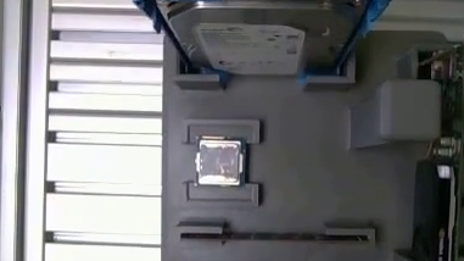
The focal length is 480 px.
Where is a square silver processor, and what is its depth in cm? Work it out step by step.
Location: (222, 155)
Edge pixels: (196, 162), (244, 162)
Size in the image = 244 - 196 = 48 px
True size ~ 3.5 cm
Depth = focal length * true size / size in the image = 480 * 3.5 / 48 = 35.0 cm
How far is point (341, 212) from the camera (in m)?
0.366
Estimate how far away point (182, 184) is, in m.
0.362
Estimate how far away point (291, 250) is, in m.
0.366
